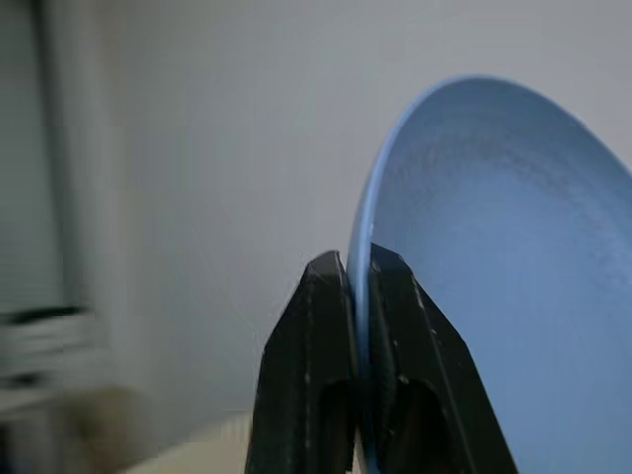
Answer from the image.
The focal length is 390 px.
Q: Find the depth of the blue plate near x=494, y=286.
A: approx. 142 millimeters
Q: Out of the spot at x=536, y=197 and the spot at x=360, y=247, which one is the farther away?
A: the spot at x=536, y=197
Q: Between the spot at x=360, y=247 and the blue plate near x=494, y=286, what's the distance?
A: approx. 88 millimeters
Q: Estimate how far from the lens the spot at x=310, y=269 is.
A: approx. 78 millimeters
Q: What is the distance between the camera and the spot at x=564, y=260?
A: approx. 166 millimeters
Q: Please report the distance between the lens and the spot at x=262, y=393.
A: approx. 59 millimeters
